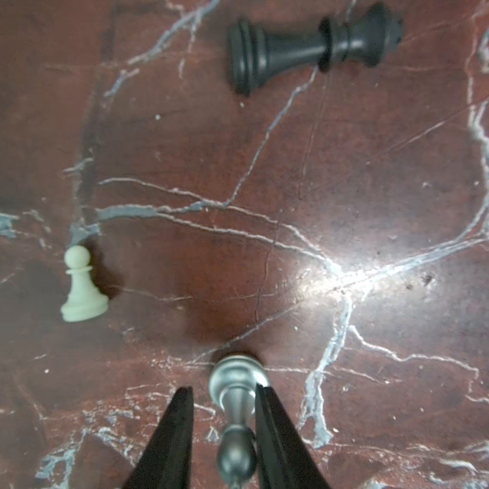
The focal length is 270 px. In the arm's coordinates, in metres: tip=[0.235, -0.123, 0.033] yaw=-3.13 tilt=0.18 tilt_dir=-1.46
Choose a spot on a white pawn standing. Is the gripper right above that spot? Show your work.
White pawn standing: pixel (82, 283)
Where the gripper would land: (223, 397)
Offset right in the picture ≈ -0.052 m
Offset up in the picture ≈ 0.034 m
Picture right, in the arm's axes = (cos(yaw), sin(yaw)) = (cos(-3.13), sin(-3.13)) = (-1.000, -0.012)
Picture up, in the arm's axes = (-sin(yaw), cos(yaw)) = (0.012, -1.000)
Move = offset right · picture right + offset up · picture up = -0.052 · (-1.000, -0.012) + 0.034 · (0.012, -1.000) = (0.052, -0.033) m
Goal = tip + move = (0.235, -0.123) + (0.052, -0.033) = (0.287, -0.156) m
Distance to move = √(0.052² + (-0.033)²) = 0.062 m
Lined up (within 0.02 m)? 0.062 ≥ 0.02, so no
